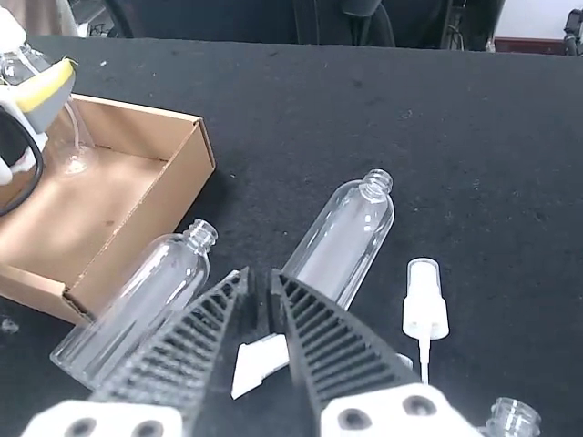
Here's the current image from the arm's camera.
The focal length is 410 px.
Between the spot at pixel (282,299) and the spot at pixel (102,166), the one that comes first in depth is the spot at pixel (282,299).
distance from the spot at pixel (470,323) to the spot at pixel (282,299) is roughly 15.1 cm
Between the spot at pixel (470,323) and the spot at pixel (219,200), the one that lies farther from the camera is the spot at pixel (219,200).
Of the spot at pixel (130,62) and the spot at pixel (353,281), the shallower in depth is the spot at pixel (353,281).
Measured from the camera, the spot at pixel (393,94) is 34.1 cm away.
